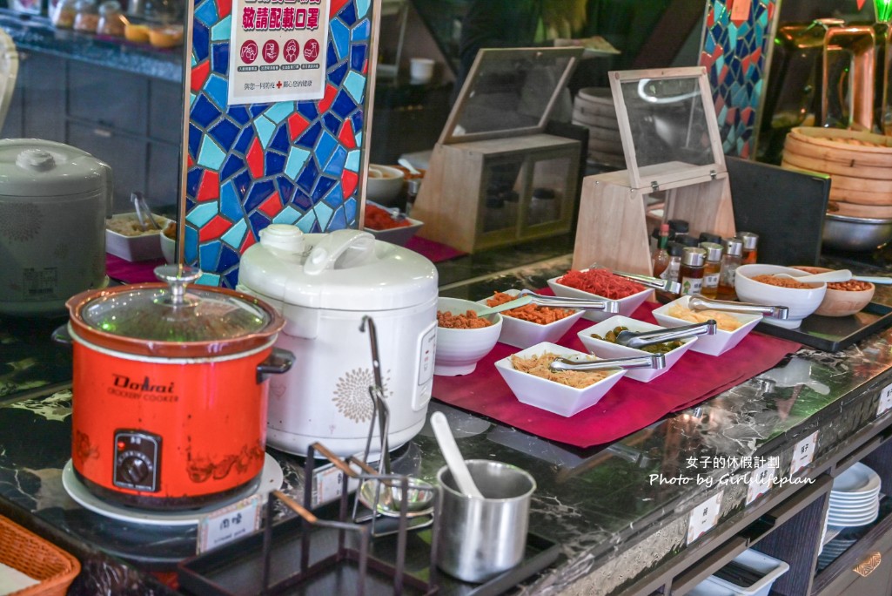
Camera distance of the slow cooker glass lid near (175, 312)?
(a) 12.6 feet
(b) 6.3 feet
b
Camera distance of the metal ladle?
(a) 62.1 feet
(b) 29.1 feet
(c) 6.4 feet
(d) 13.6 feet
c
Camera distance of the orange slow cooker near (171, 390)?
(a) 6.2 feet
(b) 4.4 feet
a
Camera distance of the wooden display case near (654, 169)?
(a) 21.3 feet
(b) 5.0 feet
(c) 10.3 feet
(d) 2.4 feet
c
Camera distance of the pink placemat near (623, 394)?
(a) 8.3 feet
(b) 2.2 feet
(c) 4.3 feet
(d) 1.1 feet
a
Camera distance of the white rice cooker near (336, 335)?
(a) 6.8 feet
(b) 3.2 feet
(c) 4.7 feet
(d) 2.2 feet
a
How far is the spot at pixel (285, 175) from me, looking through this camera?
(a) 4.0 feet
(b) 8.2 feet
b
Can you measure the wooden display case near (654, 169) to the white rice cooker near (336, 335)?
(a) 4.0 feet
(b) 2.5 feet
a
